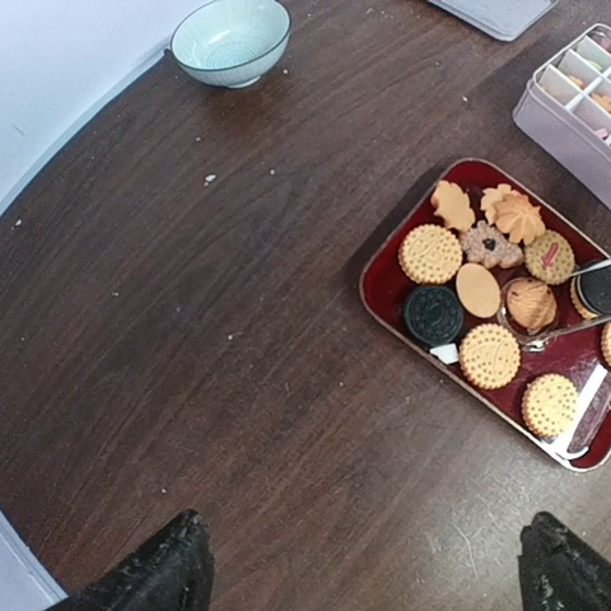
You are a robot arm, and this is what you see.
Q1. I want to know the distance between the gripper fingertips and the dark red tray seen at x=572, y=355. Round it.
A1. 28 cm

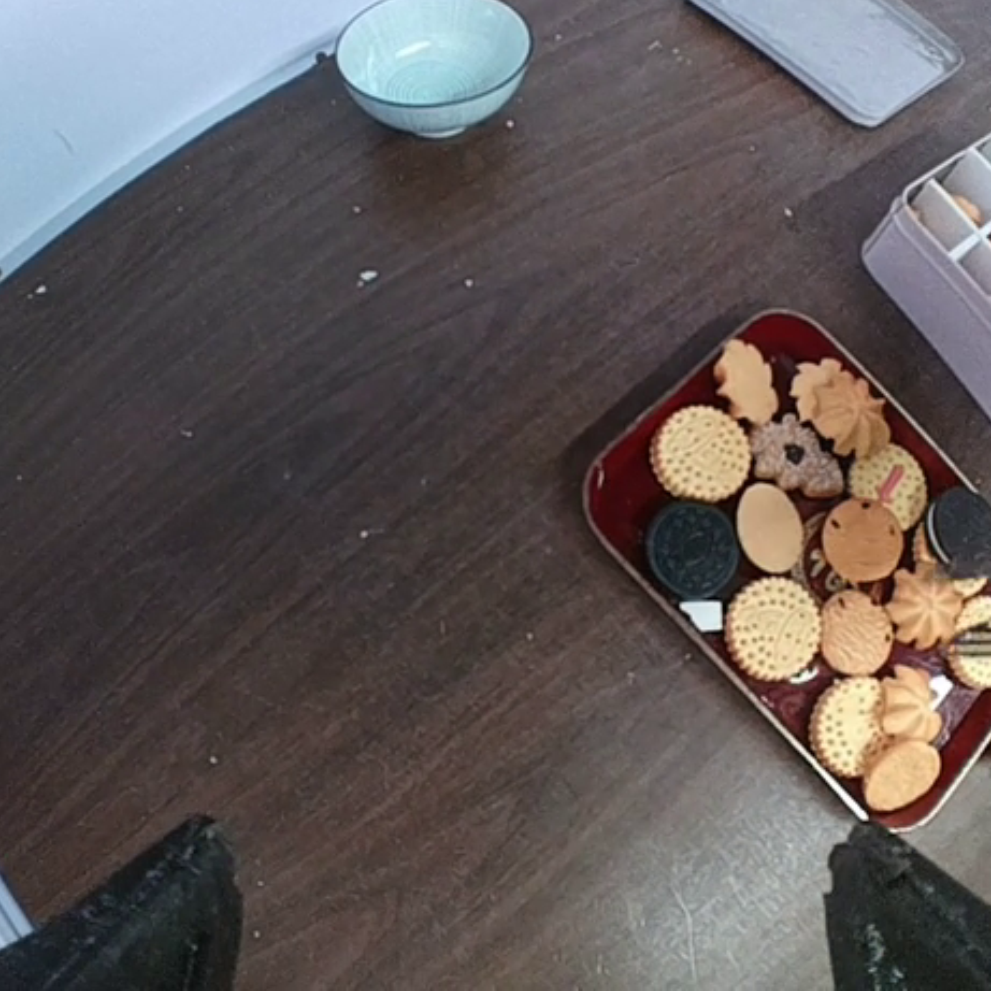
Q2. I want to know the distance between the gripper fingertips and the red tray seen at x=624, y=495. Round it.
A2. 26 cm

